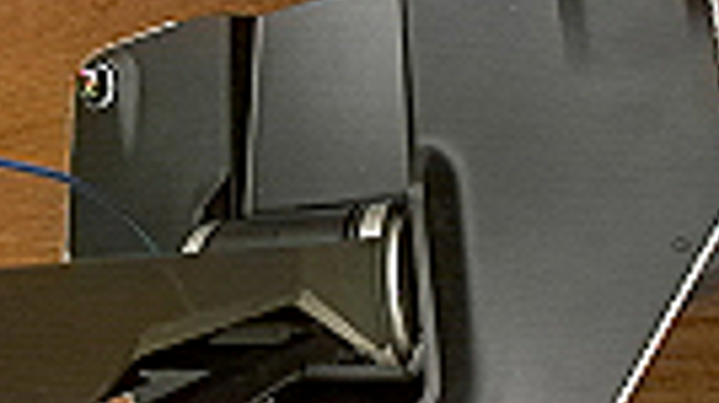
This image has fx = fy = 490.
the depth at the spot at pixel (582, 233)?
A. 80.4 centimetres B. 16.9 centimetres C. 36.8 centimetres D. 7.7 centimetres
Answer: C
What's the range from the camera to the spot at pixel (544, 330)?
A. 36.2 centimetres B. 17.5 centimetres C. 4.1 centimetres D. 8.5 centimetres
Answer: A
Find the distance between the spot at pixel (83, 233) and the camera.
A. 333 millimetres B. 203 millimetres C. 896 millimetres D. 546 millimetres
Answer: D
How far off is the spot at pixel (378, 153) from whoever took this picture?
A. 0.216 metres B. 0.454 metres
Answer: B
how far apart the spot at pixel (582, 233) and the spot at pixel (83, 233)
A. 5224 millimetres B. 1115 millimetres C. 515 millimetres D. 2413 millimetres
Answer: C
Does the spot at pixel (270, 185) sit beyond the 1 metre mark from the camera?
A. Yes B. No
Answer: B
